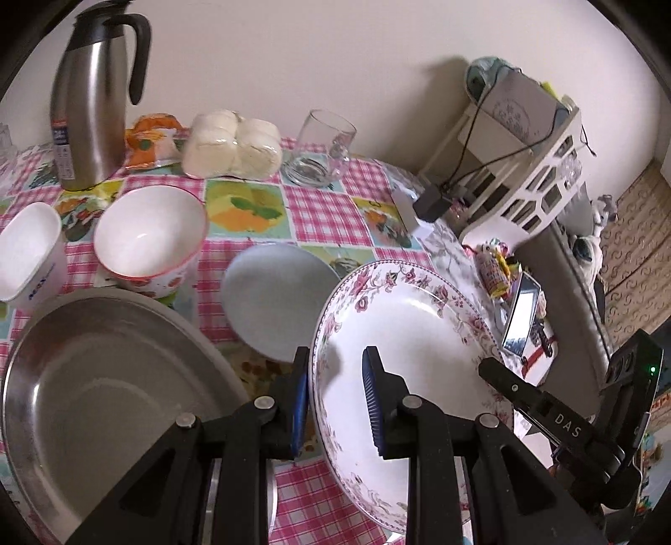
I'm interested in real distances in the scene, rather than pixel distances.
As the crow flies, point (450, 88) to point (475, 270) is 46.9 cm.
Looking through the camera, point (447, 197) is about 40.4 cm away.
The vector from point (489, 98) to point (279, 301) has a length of 66.3 cm.
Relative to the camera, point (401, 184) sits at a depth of 55.3 cm.
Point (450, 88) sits 45.4 cm from the camera.
